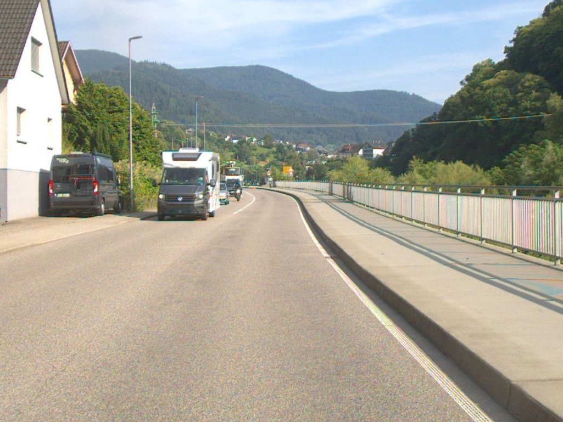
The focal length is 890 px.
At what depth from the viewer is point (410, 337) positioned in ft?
30.1

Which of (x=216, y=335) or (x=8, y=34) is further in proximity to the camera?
(x=8, y=34)

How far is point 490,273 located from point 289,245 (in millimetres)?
9690

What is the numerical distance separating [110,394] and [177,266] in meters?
9.97

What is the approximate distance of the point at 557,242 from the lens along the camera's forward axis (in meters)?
14.3

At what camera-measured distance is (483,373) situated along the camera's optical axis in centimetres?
721

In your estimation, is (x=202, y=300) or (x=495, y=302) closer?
(x=495, y=302)

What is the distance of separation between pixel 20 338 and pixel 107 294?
3.50m

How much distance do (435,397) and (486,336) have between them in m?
1.54

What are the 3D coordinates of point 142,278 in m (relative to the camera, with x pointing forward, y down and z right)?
(14.27, 1.04, -2.24)

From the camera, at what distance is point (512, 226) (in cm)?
1686

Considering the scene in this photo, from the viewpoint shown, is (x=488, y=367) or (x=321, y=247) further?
(x=321, y=247)

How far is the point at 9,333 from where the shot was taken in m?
9.09

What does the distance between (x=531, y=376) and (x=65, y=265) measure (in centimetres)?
1159

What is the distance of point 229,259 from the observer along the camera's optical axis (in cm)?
1805

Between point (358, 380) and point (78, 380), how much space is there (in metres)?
2.22

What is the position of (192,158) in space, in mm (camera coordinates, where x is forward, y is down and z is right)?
(38342, -2160, -3849)

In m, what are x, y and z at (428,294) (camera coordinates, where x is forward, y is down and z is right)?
(11.13, 0.99, 1.84)

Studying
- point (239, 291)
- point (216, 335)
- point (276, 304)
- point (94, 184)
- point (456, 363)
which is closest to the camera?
point (456, 363)

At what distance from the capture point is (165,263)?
55.9 feet

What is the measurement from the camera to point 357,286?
13654mm

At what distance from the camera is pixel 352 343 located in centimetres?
882

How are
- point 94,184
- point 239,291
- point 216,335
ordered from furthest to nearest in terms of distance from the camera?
point 94,184, point 239,291, point 216,335
